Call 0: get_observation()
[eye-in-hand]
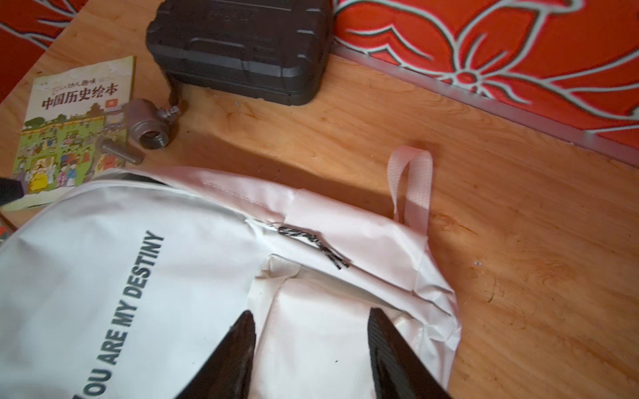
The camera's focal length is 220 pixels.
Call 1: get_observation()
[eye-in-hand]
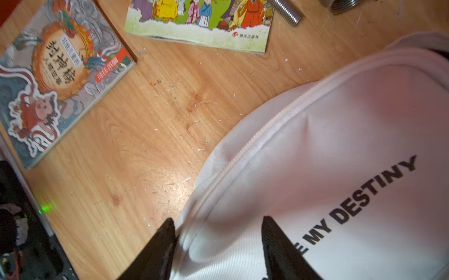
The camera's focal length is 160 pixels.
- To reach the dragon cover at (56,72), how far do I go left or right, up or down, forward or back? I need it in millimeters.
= left: 248, up: 59, forward: 198
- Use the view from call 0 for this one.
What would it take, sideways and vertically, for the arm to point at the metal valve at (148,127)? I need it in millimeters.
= left: 217, up: 25
